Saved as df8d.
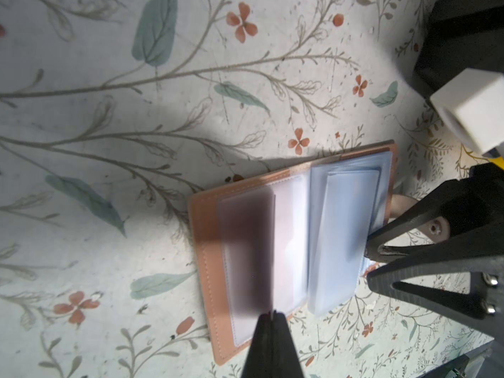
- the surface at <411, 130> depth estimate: 7.2 inches
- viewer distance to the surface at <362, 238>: 6.9 inches
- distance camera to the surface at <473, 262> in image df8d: 4.4 inches
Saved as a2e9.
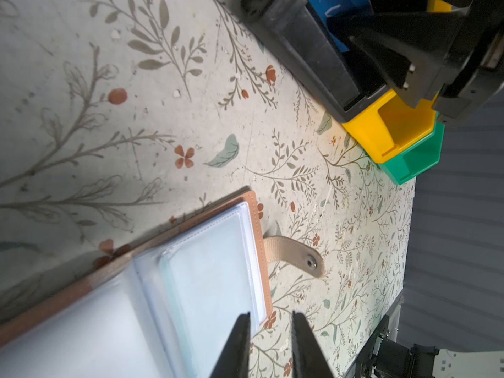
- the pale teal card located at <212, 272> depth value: 5.4 inches
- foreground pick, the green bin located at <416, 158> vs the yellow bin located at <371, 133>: The yellow bin
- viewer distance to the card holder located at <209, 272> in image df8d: 5.0 inches
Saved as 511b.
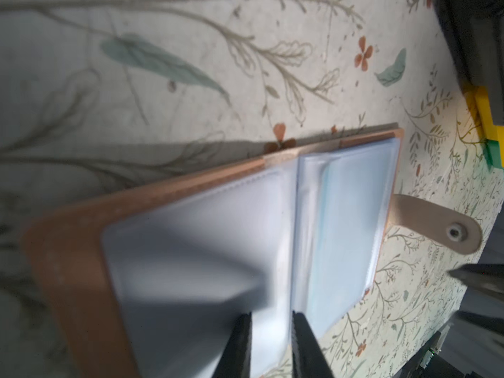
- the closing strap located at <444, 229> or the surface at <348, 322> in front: The closing strap located at <444, 229>
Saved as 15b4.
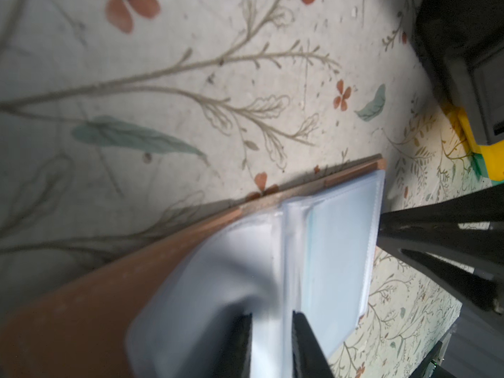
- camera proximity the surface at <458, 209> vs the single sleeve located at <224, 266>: The single sleeve located at <224, 266>
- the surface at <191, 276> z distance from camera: 2.9 inches
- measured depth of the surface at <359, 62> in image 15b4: 4.0 inches
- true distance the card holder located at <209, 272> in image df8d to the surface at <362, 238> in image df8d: 4.6 inches
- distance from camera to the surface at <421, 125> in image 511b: 5.9 inches
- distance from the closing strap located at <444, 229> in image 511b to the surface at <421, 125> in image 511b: 2.6 inches
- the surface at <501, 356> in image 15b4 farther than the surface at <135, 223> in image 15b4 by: 18.9 inches
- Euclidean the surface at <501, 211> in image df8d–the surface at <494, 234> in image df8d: 0.6 inches
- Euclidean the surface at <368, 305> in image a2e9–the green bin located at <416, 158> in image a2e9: 10.3 inches
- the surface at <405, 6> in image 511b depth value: 4.1 inches
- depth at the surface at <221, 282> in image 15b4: 3.2 inches
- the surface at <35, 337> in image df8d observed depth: 4.3 inches
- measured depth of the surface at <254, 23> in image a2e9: 5.3 inches
